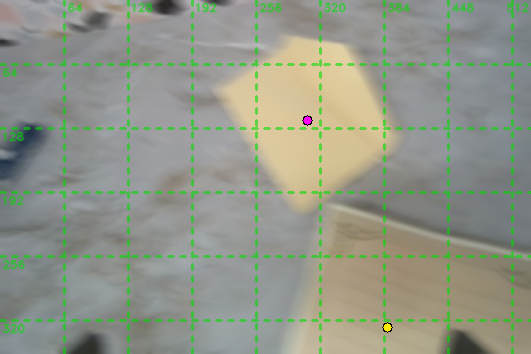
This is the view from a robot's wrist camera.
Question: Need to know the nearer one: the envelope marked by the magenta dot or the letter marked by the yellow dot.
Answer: the letter

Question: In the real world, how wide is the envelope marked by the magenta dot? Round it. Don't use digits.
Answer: fifteen centimetres

